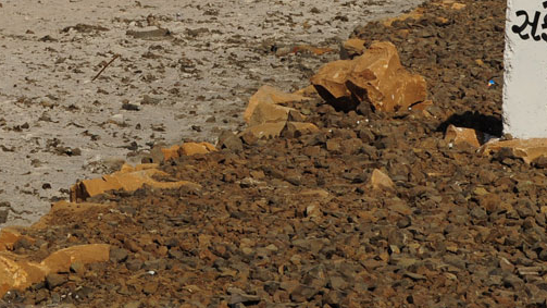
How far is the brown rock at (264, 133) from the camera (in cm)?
766.4
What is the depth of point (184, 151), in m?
7.418
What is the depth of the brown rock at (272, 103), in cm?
804.7
